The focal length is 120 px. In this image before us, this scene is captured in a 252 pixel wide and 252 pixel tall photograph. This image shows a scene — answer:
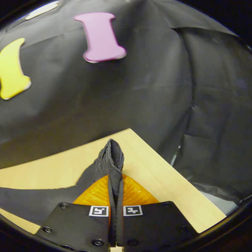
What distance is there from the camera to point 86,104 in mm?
396

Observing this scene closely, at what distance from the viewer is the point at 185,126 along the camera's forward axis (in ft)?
2.242

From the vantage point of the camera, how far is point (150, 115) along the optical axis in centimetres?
55.2

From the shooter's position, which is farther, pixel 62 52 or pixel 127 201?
pixel 62 52

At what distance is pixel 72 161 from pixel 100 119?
0.228 metres

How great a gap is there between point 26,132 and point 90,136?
11.26 inches

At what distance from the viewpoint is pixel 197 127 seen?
625mm

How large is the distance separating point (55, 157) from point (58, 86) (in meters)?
0.354

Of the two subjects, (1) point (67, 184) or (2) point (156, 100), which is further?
(2) point (156, 100)

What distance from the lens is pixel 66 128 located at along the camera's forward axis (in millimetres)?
405

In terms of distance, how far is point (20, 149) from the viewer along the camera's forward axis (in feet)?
1.098

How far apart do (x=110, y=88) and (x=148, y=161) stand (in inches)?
12.84

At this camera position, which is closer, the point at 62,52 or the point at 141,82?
the point at 62,52

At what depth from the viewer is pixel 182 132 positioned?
0.709 m

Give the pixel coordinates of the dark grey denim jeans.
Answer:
(58, 201)

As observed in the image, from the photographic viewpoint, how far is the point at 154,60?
423 millimetres

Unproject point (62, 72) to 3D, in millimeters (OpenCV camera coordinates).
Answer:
(-209, -208, 294)

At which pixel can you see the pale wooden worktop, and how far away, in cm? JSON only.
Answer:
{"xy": [156, 182], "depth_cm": 26.4}

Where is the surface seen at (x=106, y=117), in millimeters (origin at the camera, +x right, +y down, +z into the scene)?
(-82, -43, 463)
